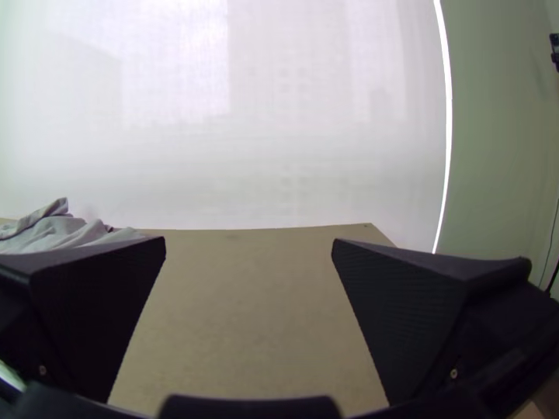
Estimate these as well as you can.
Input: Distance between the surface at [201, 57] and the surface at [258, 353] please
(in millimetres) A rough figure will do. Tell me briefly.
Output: 556 mm or so.
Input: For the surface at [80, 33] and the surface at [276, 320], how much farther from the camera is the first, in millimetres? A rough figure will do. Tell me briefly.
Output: Around 111 mm, I think.
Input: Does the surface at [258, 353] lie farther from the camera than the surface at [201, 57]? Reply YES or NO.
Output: NO
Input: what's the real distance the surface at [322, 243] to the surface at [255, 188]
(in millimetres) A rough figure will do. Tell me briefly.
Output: Roughly 192 mm.
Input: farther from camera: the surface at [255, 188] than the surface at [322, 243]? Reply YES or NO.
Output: YES
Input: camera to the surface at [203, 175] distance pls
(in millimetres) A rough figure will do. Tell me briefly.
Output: 567 mm.
